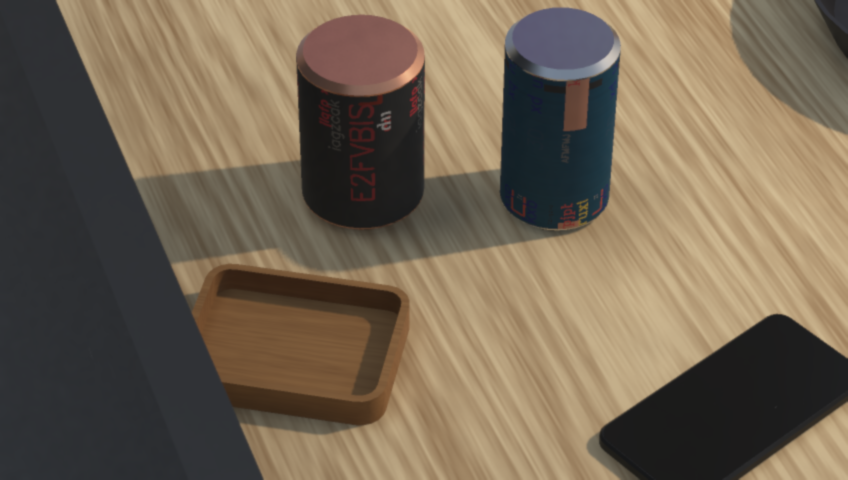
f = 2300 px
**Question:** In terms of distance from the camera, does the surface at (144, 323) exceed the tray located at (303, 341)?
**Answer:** No.

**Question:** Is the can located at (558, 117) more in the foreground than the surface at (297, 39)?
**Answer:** Yes.

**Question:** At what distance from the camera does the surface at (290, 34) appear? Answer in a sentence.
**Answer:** I'd estimate 1.51 m.

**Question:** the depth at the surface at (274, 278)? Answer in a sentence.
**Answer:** The depth is 1.32 m.

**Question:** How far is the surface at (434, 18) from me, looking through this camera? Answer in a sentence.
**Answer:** It's 1.53 m away.

